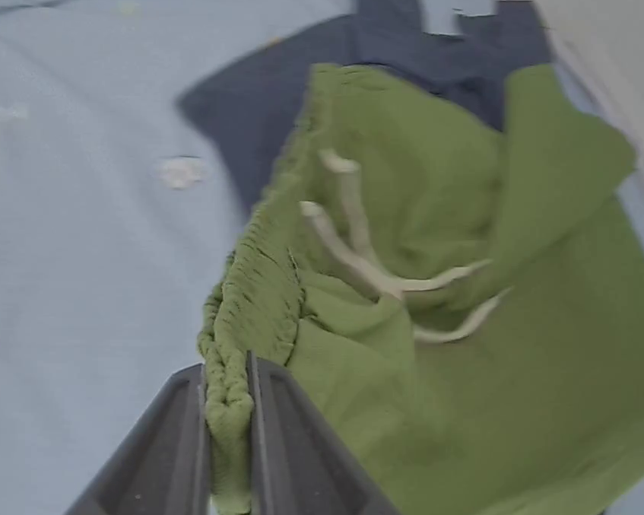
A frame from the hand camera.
I need the depth offset of the spot at pixel (419, 4) relative to the spot at pixel (417, 213), please.
0.167 metres
Checking: how far is the spot at pixel (528, 32) from my camera right now?
0.456 metres
Tell me the distance from the camera to the spot at pixel (111, 10).
0.401 metres
Checking: how far is the spot at pixel (111, 10) from the spot at pixel (417, 213)?
0.462 metres
Is it the case that the spot at pixel (518, 90) is closer to the camera than the spot at pixel (199, 245)?
no
Camera distance of the spot at pixel (151, 255)?
0.306 metres
Estimate the true distance between the spot at pixel (199, 245) and the spot at pixel (151, 255).
0.041 metres
